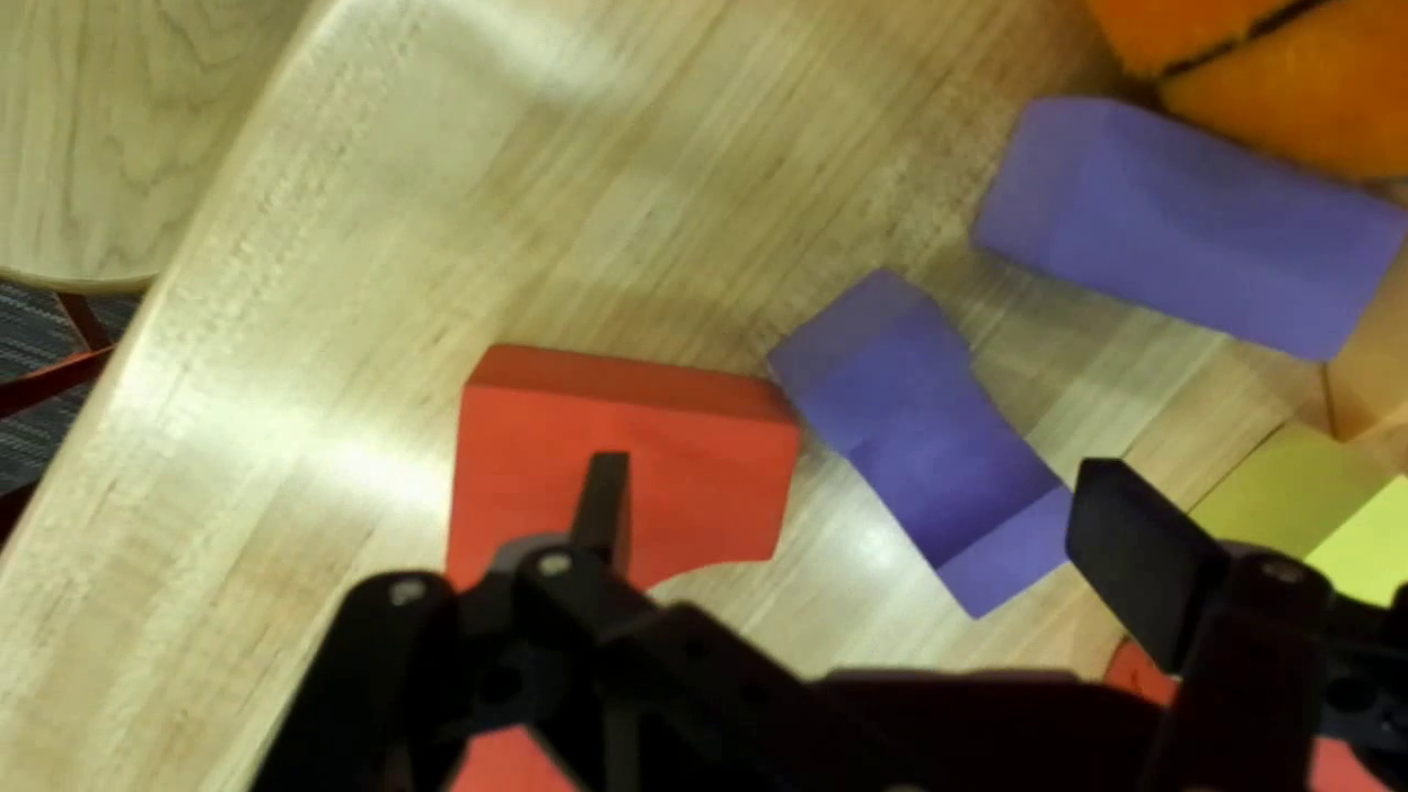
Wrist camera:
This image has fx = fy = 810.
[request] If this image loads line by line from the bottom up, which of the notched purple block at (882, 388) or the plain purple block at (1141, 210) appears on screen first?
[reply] the notched purple block
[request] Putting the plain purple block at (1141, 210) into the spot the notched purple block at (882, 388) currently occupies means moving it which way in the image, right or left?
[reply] left
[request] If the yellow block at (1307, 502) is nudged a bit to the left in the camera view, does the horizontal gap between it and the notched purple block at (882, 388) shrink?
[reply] yes
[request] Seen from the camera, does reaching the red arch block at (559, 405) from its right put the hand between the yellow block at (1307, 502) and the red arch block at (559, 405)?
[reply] yes
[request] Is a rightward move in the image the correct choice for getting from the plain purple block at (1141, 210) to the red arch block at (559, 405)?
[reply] no
